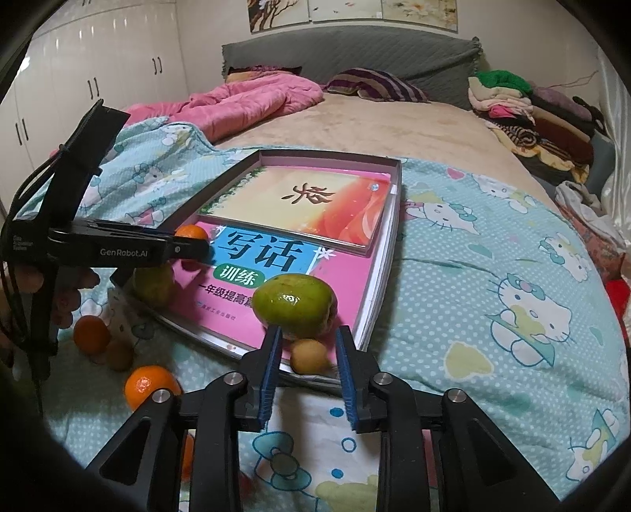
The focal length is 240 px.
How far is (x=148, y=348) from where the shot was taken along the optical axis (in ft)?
0.498

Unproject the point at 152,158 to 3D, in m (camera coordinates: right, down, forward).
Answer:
(-0.322, -0.226, 0.377)

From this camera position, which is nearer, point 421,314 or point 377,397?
point 377,397

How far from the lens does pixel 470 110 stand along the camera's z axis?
1.185 m

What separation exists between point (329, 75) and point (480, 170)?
1705mm

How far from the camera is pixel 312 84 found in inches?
40.56

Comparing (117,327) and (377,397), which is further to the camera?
(117,327)

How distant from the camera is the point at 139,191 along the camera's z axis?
361 mm

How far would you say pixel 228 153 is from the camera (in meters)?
0.445

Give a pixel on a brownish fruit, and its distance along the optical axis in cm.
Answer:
(118,355), 14.1 cm

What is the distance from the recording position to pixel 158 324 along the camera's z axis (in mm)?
164

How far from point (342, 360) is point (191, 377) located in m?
0.112

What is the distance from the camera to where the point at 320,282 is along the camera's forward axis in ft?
0.486

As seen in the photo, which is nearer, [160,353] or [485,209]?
[160,353]

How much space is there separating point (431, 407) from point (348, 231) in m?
0.177

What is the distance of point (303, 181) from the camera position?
30.1cm

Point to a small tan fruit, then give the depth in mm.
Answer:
[308,355], 126 mm

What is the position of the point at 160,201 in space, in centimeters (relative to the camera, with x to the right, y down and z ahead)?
(-21.6, -9.9, 29.1)

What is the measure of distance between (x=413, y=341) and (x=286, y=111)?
36.41 inches
